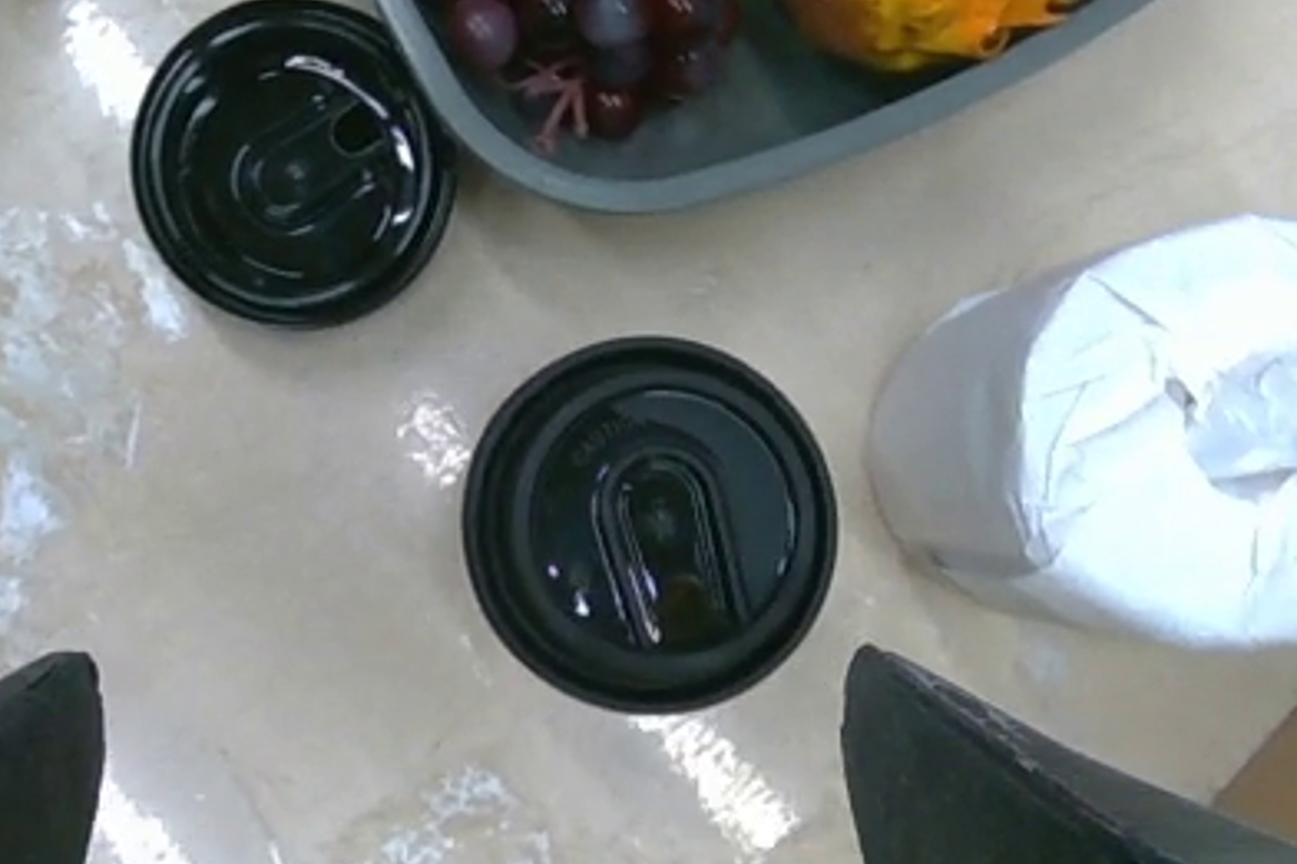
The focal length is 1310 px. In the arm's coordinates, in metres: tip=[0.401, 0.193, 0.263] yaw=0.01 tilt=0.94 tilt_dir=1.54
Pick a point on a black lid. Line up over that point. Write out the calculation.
Black lid: at (292, 153)
Where the gripper would land: (427, 632)
Offset right in the picture ≈ -0.041 m
Offset up in the picture ≈ 0.138 m
Picture right, in the arm's axes = (cos(yaw), sin(yaw)) = (cos(0.01), sin(0.01)) = (1.000, 0.010)
Picture up, in the arm's axes = (-sin(yaw), cos(yaw)) = (-0.010, 1.000)
Move = offset right × picture right + offset up × picture up = -0.041 × (1.000, 0.010) + 0.138 × (-0.010, 1.000) = (-0.042, 0.138) m
New position = tip + move = (0.401, 0.193) + (-0.042, 0.138) = (0.359, 0.331) m
Length of the move = √((-0.042)² + 0.138²) = 0.144 m
Lined up before moving (within 0.02 m)? 0.144 ≥ 0.02, so no
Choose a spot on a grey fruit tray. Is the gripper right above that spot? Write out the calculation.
Grey fruit tray: at (792, 107)
Where the gripper would land: (427, 632)
Offset right in the picture ≈ 0.111 m
Offset up in the picture ≈ 0.163 m
Picture right, in the arm's axes = (cos(yaw), sin(yaw)) = (cos(0.01), sin(0.01)) = (1.000, 0.010)
Picture up, in the arm's axes = (-sin(yaw), cos(yaw)) = (-0.010, 1.000)
Move = offset right × picture right + offset up × picture up = 0.111 × (1.000, 0.010) + 0.163 × (-0.010, 1.000) = (0.109, 0.164) m
New position = tip + move = (0.401, 0.193) + (0.109, 0.164) = (0.510, 0.357) m
Length of the move = √(0.109² + 0.164²) = 0.197 m
Lined up (within 0.02 m)? 0.197 ≥ 0.02, so no
